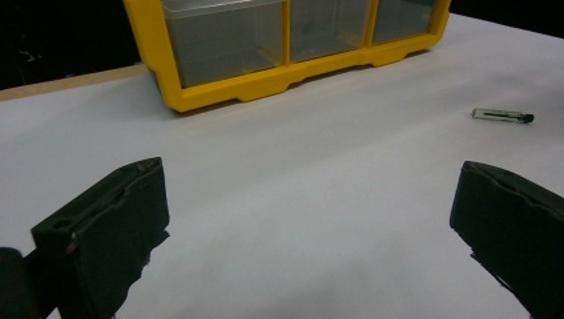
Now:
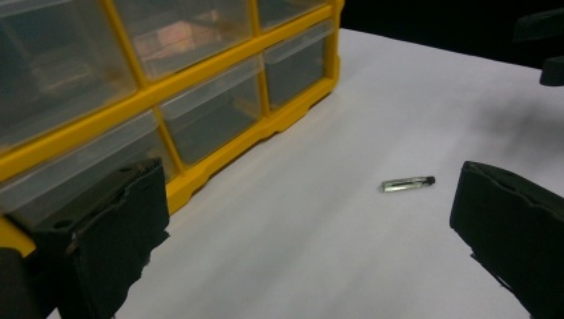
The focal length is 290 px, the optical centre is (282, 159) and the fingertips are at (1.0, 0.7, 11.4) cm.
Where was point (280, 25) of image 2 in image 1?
out of view
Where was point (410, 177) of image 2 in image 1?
[506, 110]
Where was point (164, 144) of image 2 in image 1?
[282, 25]
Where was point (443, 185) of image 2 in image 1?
[541, 124]
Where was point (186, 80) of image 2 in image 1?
out of view
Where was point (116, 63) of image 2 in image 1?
out of view
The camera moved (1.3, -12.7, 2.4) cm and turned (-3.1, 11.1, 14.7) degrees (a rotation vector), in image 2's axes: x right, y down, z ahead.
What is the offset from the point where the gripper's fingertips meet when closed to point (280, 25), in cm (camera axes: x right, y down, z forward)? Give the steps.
Match in image 1: out of view, so can't triangulate
Depth by eye: about 29.9 cm
Right of the camera = (x - centre x) * depth / focal length = (280 - 282) * 29.9 / 290 = -0.2 cm
Down from the camera = (y - centre y) * depth / focal length = (25 - 159) * 29.9 / 290 = -13.8 cm
Offset = (right, down, depth) - fingertips = (-0.2, -13.8, 29.9) - (1.0, 0.7, 11.4) = (-1.2, -14.5, 18.5) cm
Between the fingers? no
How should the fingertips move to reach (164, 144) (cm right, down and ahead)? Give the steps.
Match in image 1: (282, 25)
Lens distortion: small
Without the rotation = (282, 25) rotated by (3.1, -11.1, -14.7) degrees = (186, 13)
Shift in y = 13 - 144 = -131 px
Pixels from centre = 13 - 159 = -146 px
Depth = (focal length * move down - pixels from centre * move ahead) / shift = (290 * (-12.7) - (-146) * 2.4) / (-131) = (-3683 - (-350.4)) / (-131) = -3332.6 / (-131) = 25.4 cm
Right of the camera = (x - centre x) * depth / focal length = (164 - 282) * 25.4 / 290 = -10.3 cm
Down from the camera = (y - centre y) * depth / focal length = (144 - 159) * 25.4 / 290 = -1.3 cm
Offset = (right, down, depth) - fingertips = (-10.3, -1.3, 25.4) - (1.0, 0.7, 11.4) = (-11.3, -2.0, 14.0) cm
Between the fingers? no
